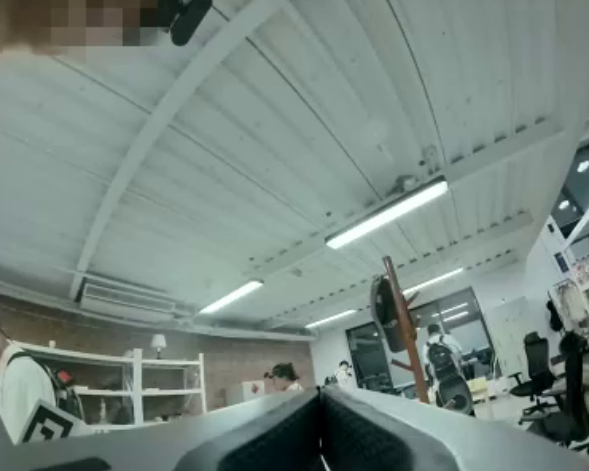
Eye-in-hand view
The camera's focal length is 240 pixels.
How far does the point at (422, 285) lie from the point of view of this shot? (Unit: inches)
About 150.1 inches.
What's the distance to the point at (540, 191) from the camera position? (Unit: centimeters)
Roughly 239.6 centimeters.
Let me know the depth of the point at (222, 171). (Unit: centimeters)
That's 191.6 centimeters.
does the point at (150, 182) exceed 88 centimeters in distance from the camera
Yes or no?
yes
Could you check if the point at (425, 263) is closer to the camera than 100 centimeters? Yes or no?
no
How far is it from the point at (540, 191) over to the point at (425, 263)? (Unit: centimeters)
Around 212.3 centimeters, point to point.
